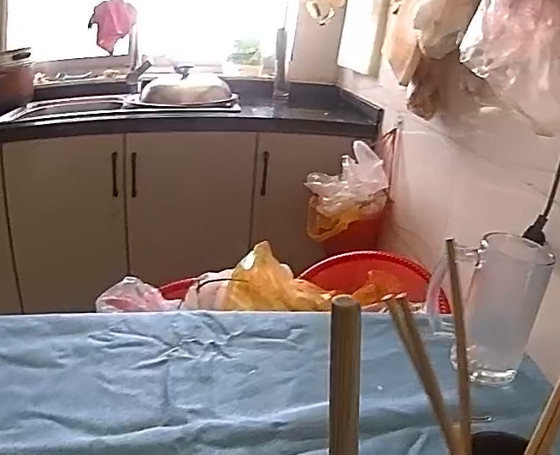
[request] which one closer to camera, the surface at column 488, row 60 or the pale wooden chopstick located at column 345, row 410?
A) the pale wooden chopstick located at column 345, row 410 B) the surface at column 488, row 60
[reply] A) the pale wooden chopstick located at column 345, row 410
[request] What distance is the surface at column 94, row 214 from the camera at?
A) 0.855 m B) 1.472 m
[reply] B) 1.472 m
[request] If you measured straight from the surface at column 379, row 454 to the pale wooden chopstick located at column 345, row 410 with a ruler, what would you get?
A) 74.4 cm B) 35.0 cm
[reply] B) 35.0 cm
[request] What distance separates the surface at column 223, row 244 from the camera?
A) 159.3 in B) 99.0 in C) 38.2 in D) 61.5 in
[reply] D) 61.5 in
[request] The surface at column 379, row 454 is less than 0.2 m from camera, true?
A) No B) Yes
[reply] A) No
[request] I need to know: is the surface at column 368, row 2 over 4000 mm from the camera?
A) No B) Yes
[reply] A) No
